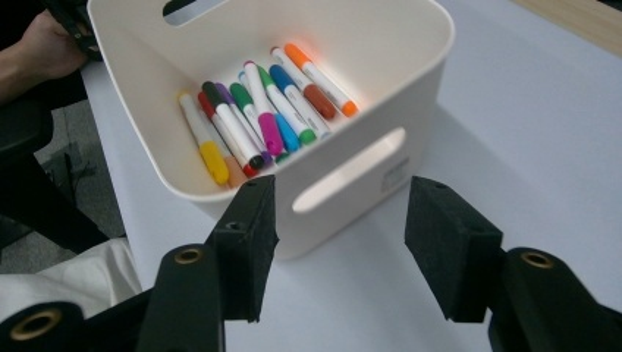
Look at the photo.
I want to know how far pixel (53, 201) is from the camera.
a) 66 inches
b) 43 inches
c) 19 inches
d) 29 inches
-> c
Between pixel (244, 52) and pixel (53, 201), how far is it?
a) 15 inches
b) 4 inches
c) 28 inches
d) 8 inches
-> a
What's the camera depth reading for pixel (24, 65)?
a) 16 inches
b) 10 inches
-> a
At what distance from the camera does pixel (305, 217) appear?
a) 3 inches
b) 6 inches
c) 8 inches
d) 4 inches
-> c
the depth at pixel (244, 52)?
a) 22 inches
b) 15 inches
-> b
Tell me the distance between the camera and pixel (329, 314).
a) 10 inches
b) 6 inches
-> a
